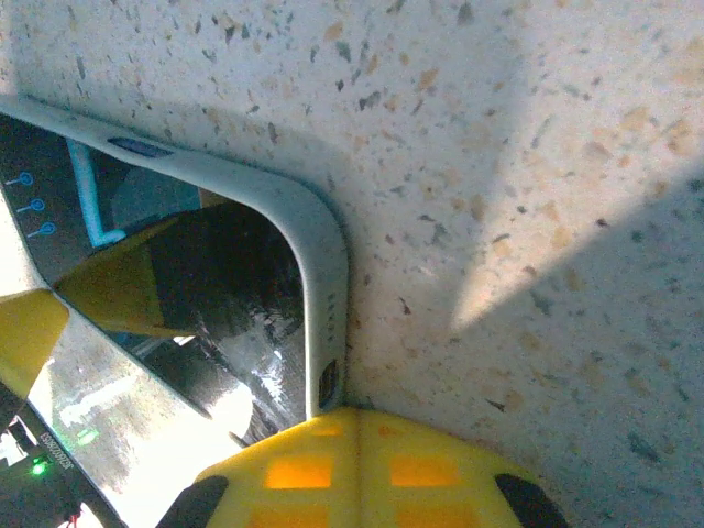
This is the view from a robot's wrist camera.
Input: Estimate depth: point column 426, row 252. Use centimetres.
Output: 6.7 centimetres
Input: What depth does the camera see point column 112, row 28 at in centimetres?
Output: 9.7 centimetres
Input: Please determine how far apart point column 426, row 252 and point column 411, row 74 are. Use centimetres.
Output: 2.6 centimetres
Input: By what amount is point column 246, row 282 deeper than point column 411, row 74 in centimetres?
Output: 2.9 centimetres
